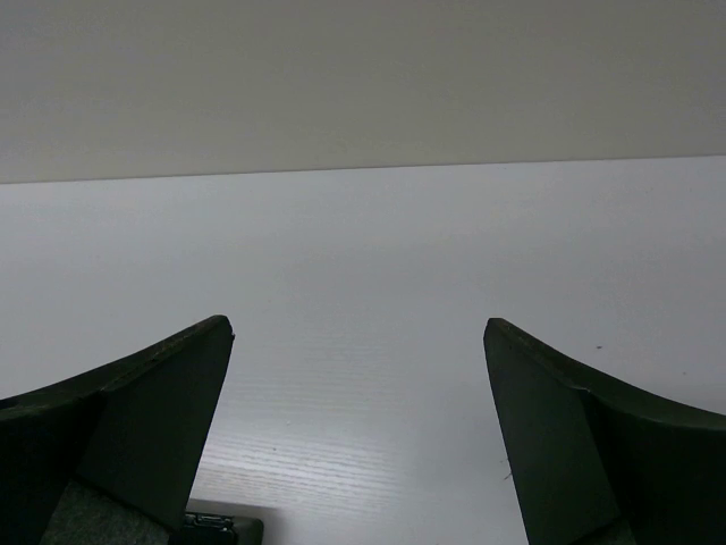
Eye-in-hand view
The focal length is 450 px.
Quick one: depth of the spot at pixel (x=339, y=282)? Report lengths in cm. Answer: About 43.6 cm from the camera.
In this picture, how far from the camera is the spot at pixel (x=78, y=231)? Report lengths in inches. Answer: 20.3 in from the camera.
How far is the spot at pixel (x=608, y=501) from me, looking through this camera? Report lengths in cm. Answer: That's 7.1 cm.
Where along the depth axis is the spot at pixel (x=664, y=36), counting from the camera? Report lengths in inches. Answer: The depth is 11.9 in.
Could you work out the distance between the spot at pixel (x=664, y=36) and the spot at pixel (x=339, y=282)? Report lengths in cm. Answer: About 31.8 cm, straight-line.
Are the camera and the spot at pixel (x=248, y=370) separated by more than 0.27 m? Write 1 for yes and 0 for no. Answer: 1
